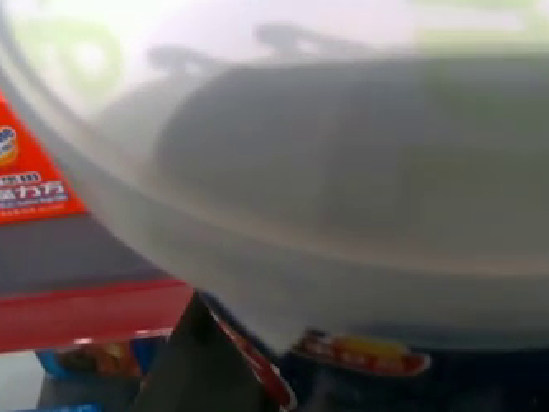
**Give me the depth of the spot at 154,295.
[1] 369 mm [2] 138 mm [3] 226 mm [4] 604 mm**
1

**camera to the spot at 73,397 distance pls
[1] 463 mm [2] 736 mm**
2

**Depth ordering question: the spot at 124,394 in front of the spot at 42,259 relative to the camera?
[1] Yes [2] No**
2

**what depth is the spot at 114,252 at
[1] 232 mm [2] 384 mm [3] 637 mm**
2

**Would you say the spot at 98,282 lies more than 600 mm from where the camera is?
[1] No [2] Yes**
1

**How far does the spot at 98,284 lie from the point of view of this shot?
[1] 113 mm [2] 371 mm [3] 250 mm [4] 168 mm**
2

